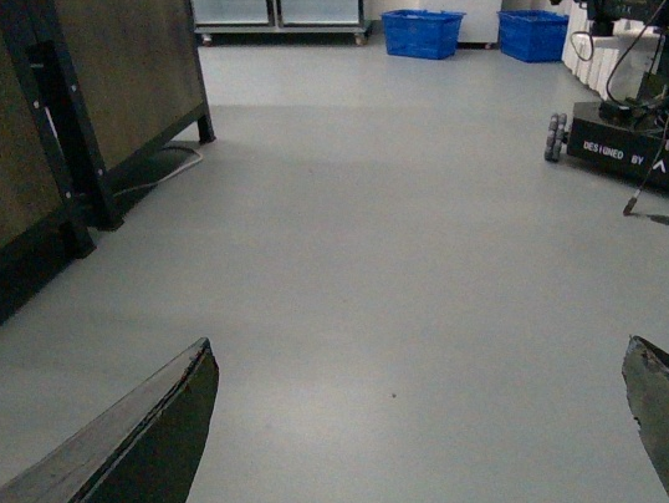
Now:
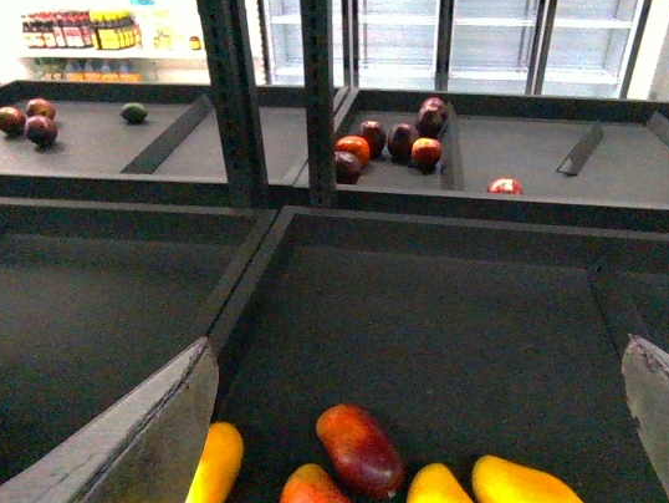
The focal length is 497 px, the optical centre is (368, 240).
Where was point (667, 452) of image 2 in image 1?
on the gripper
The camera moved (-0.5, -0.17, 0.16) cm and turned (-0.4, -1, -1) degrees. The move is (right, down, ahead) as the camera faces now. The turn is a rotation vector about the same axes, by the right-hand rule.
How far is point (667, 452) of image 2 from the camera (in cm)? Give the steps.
Match in image 1: it moves with the camera, so can't triangulate
Estimated depth: about 8.7 cm
